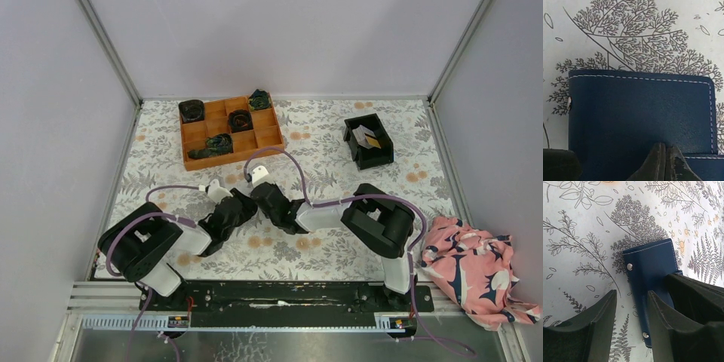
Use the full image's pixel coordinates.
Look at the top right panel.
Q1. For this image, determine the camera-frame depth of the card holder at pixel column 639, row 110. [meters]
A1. 0.151 meters

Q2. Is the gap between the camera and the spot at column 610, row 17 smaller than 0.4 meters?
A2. Yes

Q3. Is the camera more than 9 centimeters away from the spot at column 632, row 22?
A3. Yes

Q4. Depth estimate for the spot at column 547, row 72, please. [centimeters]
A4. 16.5 centimeters

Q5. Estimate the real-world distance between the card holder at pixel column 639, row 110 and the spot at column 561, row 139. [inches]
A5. 1.7 inches

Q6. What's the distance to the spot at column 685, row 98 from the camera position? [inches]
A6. 6.1 inches

